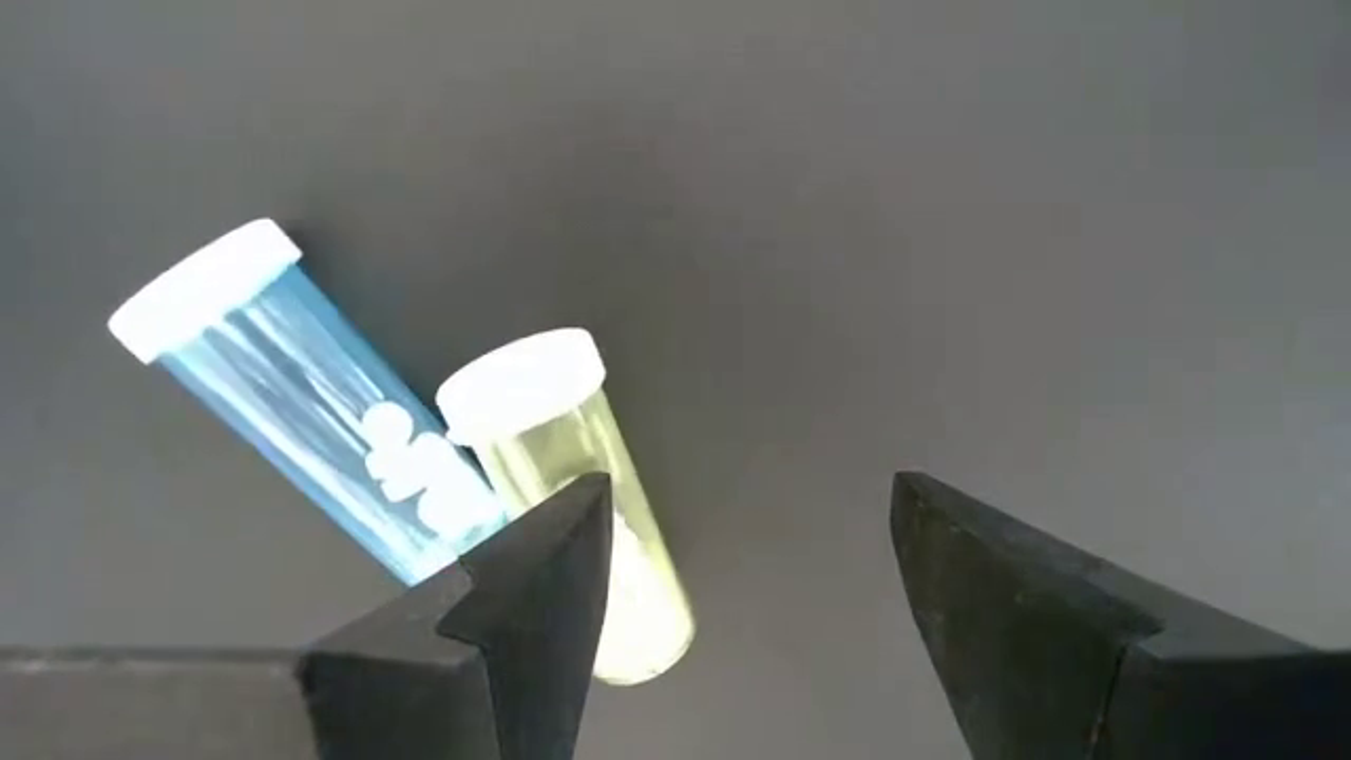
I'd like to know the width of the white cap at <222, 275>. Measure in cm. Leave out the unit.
1.0
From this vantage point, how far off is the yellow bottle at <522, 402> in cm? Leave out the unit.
11.4
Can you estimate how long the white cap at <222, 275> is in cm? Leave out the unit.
2.9
